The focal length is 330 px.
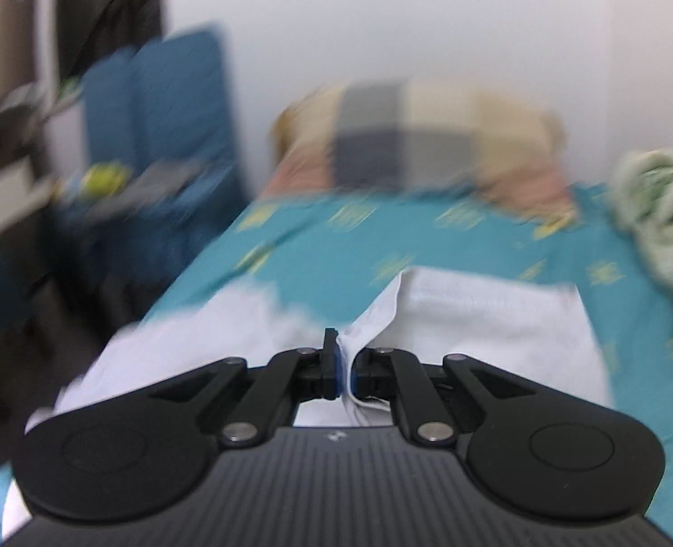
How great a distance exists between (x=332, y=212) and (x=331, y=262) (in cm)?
18.8

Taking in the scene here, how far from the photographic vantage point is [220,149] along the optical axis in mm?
1061

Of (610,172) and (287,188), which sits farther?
(610,172)

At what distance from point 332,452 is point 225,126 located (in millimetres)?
1181

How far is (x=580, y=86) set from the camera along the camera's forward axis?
740 mm

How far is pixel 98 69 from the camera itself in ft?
2.902

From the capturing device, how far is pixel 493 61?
0.781 meters

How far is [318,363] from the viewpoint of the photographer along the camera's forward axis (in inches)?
4.09

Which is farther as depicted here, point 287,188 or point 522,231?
point 287,188

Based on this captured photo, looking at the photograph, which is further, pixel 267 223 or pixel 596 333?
pixel 267 223

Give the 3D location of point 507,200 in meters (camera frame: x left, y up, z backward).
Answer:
(-0.362, 0.151, -0.630)

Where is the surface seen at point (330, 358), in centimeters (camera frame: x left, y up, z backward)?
(0.2, -2.7, -10.5)

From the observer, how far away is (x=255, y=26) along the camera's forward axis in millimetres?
854

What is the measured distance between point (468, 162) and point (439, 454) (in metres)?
0.735

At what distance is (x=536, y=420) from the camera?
5.5cm

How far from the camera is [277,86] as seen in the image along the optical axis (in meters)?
0.956

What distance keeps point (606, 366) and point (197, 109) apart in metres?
1.258

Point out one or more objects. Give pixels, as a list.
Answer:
- white shirt (491, 319)
